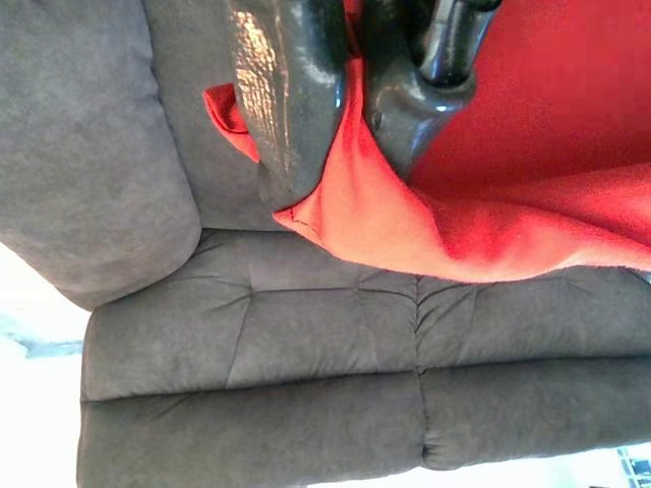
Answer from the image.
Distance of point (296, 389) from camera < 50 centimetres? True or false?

False.

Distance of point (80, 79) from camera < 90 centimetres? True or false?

True.

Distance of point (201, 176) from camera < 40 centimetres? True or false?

False.

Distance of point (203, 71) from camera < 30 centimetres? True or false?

False.

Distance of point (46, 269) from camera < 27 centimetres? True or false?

False.

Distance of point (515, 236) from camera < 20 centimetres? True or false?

True.

